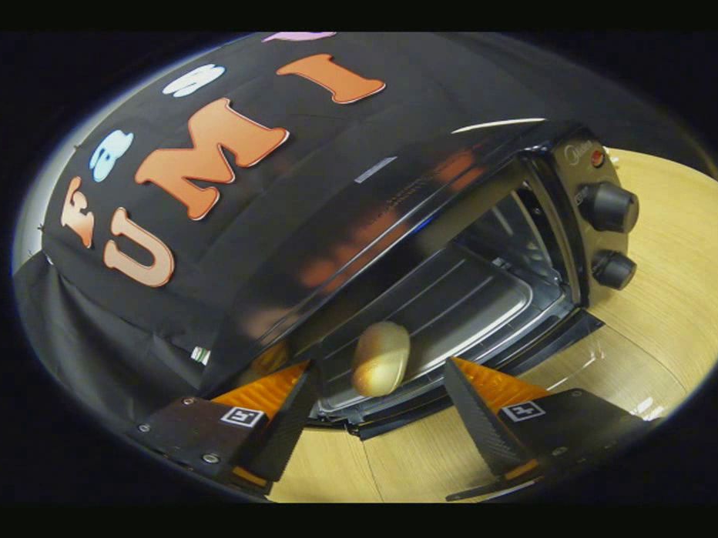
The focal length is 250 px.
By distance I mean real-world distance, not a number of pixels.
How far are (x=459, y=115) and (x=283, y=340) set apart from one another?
2.267 ft

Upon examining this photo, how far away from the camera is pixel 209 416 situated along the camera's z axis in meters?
0.064

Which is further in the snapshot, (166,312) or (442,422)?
(166,312)

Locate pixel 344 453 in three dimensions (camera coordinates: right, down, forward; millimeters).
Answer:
(-24, 254, 223)

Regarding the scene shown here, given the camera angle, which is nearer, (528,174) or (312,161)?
(528,174)

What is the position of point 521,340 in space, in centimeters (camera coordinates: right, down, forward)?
(12.1, 6.1, 15.3)

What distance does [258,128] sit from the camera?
48.3 centimetres

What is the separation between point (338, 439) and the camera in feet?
0.820

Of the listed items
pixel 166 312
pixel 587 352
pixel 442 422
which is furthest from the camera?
pixel 166 312

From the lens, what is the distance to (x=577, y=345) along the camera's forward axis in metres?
0.138

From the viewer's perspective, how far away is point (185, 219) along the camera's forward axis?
1.891ft

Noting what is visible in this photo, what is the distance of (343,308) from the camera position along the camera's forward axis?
0.110 m

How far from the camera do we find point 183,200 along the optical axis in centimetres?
54.2

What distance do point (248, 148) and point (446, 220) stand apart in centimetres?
60.5

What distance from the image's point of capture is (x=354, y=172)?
0.576 metres

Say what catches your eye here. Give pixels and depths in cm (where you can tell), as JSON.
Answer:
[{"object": "tray", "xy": [449, 306], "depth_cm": 20.0}, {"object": "door", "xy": [573, 352], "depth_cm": 13.7}, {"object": "bread roll", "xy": [380, 359]}, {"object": "pale wooden table", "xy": [680, 298]}, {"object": "open toaster oven", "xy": [495, 245], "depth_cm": 17.8}]

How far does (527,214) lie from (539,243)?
0.079ft

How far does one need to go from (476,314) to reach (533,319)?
0.045 meters
